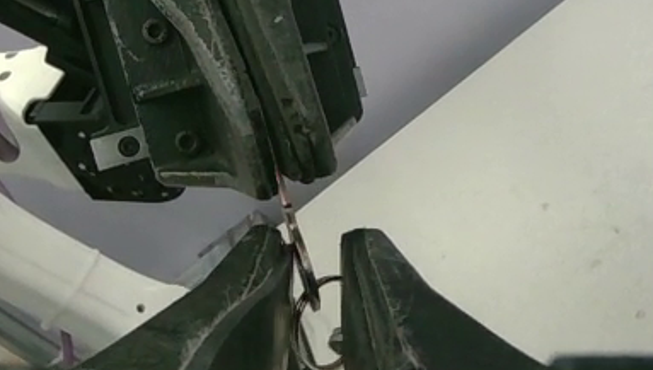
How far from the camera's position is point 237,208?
34.57 inches

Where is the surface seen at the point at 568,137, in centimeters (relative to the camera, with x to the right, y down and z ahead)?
(21.7, -4.3, 66.2)

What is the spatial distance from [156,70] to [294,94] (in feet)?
0.236

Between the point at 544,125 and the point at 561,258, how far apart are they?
0.508 feet

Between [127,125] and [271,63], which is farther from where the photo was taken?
[127,125]

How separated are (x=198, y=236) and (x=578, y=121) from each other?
45.3 cm

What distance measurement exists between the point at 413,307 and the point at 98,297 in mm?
464

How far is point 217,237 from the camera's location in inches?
35.10

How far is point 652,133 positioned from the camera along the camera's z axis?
1.989 ft

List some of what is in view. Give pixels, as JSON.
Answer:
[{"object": "key ring", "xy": [311, 312]}]

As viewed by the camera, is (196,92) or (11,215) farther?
(11,215)

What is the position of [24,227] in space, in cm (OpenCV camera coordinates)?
(-20.5, 2.9, 50.6)

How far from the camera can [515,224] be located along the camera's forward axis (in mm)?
636

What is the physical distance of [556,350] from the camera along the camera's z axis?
53.7cm

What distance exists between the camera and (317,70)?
0.664 ft

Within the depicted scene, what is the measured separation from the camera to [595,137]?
2.109 ft

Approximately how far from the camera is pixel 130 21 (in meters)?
0.192

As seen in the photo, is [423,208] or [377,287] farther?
[423,208]
